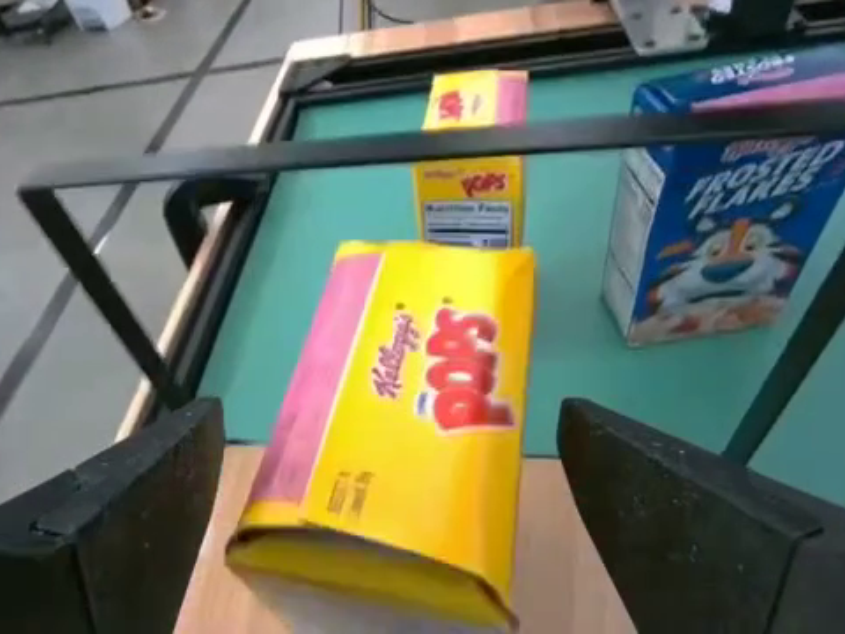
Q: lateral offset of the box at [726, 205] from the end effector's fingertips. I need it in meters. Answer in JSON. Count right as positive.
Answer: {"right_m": 0.142}
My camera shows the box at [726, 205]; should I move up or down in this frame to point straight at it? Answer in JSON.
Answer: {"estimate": "up"}
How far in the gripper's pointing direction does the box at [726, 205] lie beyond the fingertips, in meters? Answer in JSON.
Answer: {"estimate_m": 0.131}
